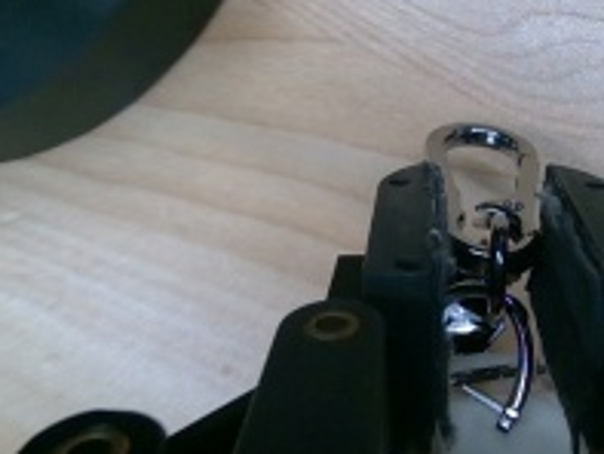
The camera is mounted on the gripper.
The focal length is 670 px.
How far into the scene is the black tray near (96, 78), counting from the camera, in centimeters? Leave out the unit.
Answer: 14.8
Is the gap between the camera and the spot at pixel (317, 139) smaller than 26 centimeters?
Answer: Yes.
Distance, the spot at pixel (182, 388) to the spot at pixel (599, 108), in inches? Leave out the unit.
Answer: 4.5
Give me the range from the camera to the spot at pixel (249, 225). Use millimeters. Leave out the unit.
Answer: 158
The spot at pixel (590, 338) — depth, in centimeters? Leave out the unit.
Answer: 7.4
